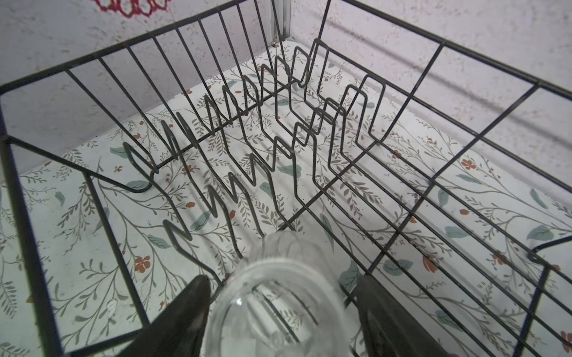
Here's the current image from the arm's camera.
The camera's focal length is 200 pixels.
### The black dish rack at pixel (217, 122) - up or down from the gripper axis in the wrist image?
Up.

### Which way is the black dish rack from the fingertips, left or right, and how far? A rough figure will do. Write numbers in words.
Left by four inches.

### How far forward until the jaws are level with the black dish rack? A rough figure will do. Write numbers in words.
Nine inches.

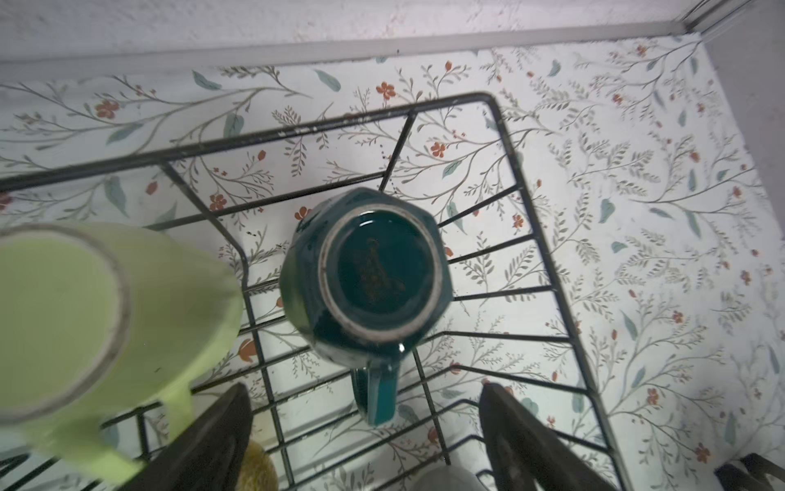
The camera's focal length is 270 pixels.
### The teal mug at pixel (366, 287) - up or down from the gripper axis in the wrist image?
Up.

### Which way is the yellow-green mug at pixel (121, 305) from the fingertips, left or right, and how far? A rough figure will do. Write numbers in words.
Left by three inches.

